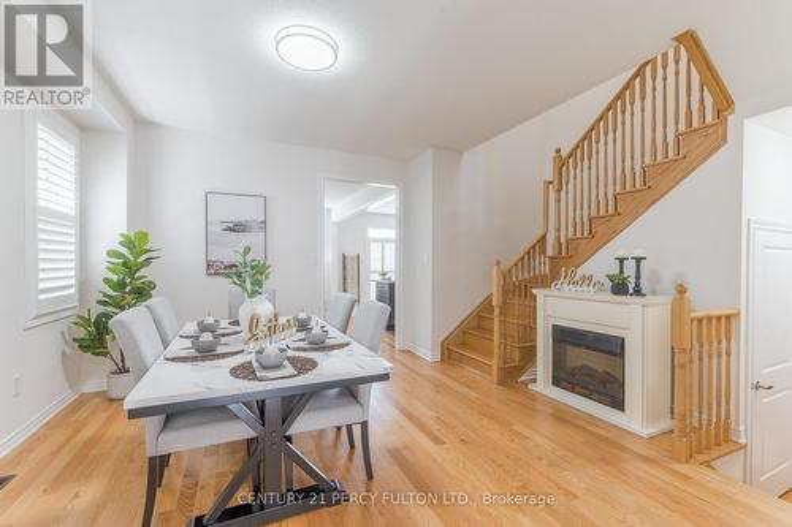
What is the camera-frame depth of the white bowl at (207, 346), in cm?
203.1
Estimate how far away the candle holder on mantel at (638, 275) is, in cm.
281.1
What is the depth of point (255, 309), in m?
2.311
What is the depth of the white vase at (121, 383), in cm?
317.2
